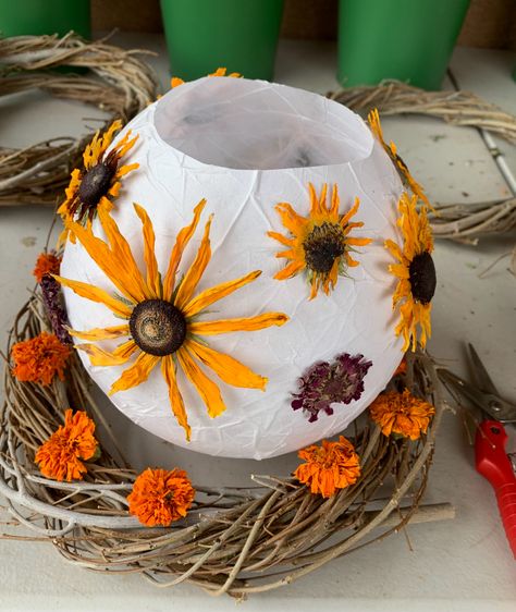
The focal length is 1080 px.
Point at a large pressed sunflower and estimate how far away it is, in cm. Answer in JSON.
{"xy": [164, 314], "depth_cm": 58.0}
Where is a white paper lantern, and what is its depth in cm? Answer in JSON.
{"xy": [241, 198], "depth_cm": 58.3}
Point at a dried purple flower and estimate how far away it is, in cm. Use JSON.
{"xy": [331, 384], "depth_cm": 61.2}
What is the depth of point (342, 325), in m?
0.601
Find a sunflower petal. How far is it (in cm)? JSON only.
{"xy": [180, 251], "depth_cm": 57.6}
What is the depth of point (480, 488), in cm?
73.0
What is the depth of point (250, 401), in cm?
60.6
